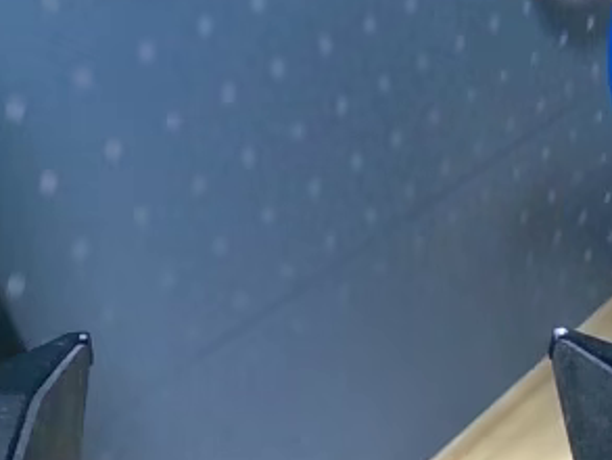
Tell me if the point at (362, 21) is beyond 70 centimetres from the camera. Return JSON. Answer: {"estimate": false}
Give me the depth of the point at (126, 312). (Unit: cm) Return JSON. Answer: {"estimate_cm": 28.7}
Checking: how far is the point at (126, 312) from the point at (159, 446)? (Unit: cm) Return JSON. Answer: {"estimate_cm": 5.4}
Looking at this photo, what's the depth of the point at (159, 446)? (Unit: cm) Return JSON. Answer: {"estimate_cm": 30.0}
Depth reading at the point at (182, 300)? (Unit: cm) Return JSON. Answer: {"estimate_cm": 30.1}
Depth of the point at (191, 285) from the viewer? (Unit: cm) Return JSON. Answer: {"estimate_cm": 30.4}
